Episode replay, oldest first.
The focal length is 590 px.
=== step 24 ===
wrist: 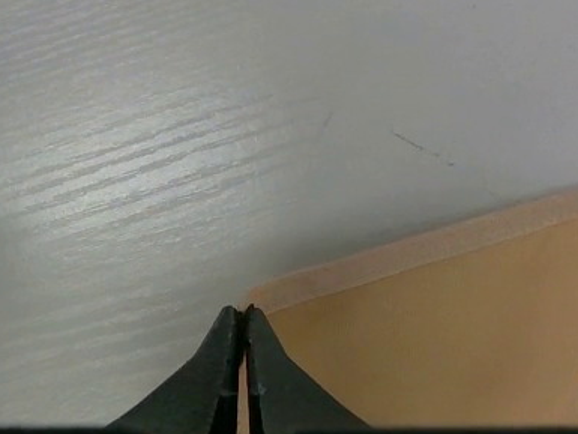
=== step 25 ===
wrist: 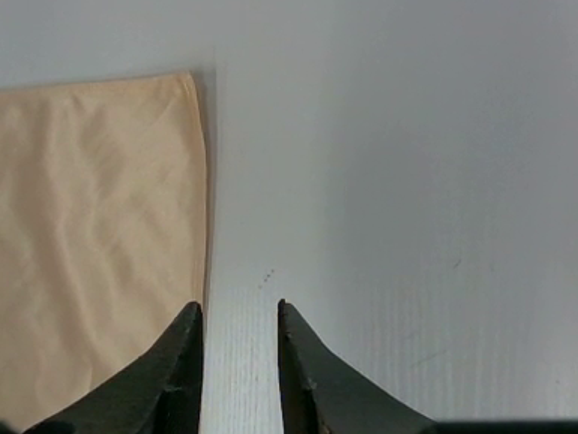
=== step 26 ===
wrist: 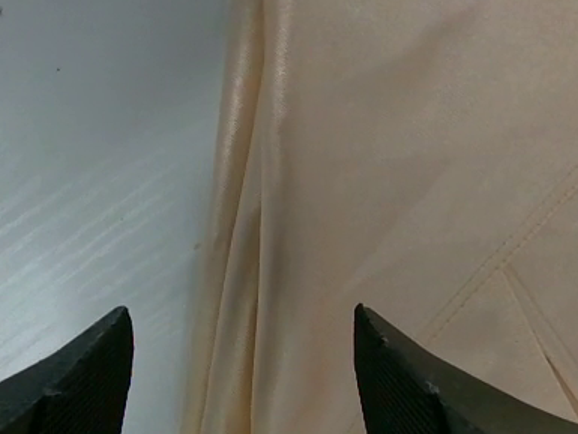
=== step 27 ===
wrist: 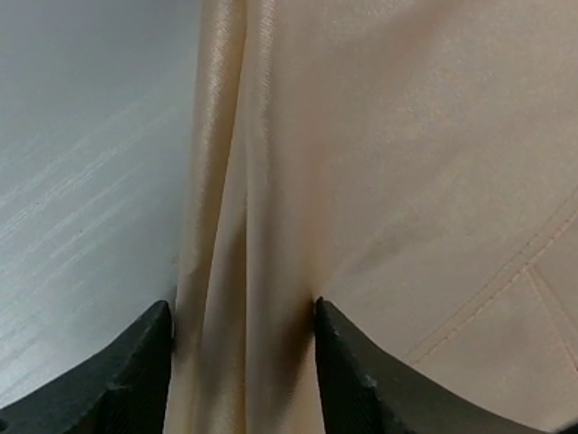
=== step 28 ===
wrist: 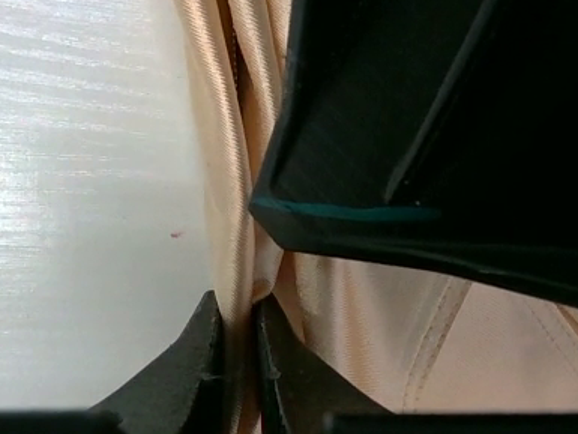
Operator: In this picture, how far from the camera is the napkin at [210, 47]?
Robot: The picture puts the napkin at [210, 47] at a depth of 126 mm.
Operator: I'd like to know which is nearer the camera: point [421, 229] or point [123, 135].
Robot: Comparing how far point [421, 229] and point [123, 135] are from the camera, the nearer is point [421, 229].
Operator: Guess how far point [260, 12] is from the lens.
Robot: The distance from the camera to point [260, 12] is 126 mm.
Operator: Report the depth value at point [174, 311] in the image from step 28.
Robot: Point [174, 311] in the image from step 28 sits 153 mm from the camera.
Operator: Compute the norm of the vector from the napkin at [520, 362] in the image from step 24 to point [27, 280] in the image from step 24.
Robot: Between the napkin at [520, 362] in the image from step 24 and point [27, 280] in the image from step 24, the distance is 142 mm.
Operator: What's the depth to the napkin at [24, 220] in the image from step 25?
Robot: The scene depth at the napkin at [24, 220] in the image from step 25 is 406 mm.
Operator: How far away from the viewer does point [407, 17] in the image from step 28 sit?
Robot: Measured from the camera, point [407, 17] in the image from step 28 is 74 mm away.
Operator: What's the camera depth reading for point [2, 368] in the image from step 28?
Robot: From where the picture was taken, point [2, 368] in the image from step 28 is about 143 mm away.
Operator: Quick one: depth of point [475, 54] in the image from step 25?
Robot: Measured from the camera, point [475, 54] in the image from step 25 is 318 mm away.
